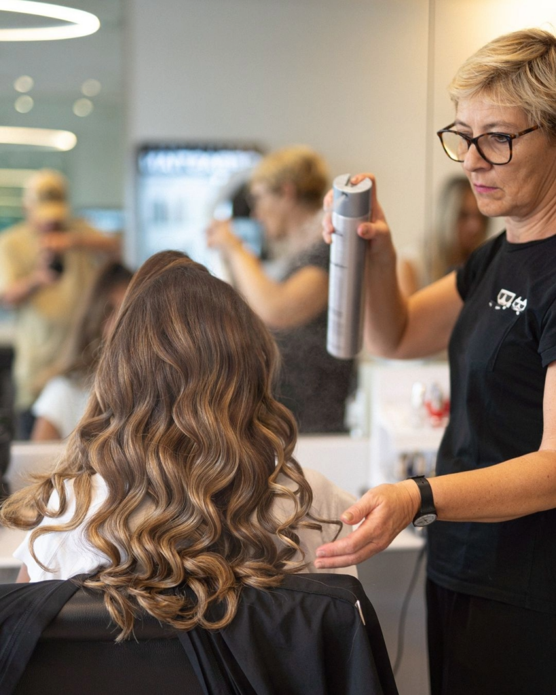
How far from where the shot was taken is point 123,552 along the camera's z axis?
84cm

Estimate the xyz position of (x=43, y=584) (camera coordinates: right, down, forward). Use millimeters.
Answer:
(-225, 228, 725)

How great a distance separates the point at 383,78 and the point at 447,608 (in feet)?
3.89

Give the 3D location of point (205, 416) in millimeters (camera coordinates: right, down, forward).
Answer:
(-84, 79, 869)

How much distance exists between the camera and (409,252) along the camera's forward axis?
1836 mm

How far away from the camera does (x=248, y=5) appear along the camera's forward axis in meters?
1.71

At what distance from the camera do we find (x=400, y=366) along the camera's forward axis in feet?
6.05

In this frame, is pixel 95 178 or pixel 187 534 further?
pixel 95 178

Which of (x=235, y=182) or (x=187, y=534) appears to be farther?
(x=235, y=182)

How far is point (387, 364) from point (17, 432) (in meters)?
0.93

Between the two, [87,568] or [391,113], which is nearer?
[87,568]

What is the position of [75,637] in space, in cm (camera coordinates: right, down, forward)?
(-19, 27, 70)

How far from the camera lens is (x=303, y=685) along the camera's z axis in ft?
2.41

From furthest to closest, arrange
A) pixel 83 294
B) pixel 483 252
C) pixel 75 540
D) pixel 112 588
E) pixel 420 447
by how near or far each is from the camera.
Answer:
pixel 83 294, pixel 420 447, pixel 483 252, pixel 75 540, pixel 112 588

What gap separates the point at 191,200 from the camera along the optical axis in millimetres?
1857

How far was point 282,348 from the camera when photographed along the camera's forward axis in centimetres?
180

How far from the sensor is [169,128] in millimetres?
1754

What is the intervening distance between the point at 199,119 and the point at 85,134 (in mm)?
302

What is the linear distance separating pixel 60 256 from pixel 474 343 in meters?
1.23

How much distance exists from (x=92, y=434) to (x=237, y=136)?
3.46 feet

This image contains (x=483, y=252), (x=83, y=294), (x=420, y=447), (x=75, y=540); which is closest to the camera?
(x=75, y=540)

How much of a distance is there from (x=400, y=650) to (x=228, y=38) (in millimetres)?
1360

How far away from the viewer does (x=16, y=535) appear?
1557 mm
